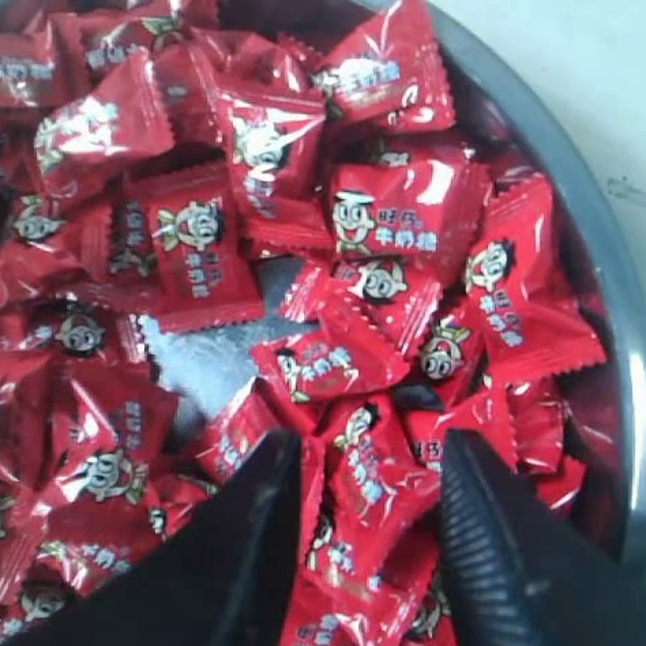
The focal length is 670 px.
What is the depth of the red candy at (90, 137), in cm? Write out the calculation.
Real size ≈ 3.4 cm
Edges: (39, 168), (161, 95)
Size in the image = √((161 − 39)² + (168 − 95)²) = 142 px
Depth = focal length × real size / size in the image = 670 × 3.4 / 142 = 16.0 cm
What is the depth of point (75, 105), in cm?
16.1
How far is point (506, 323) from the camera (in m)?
0.150
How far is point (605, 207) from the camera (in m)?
0.142
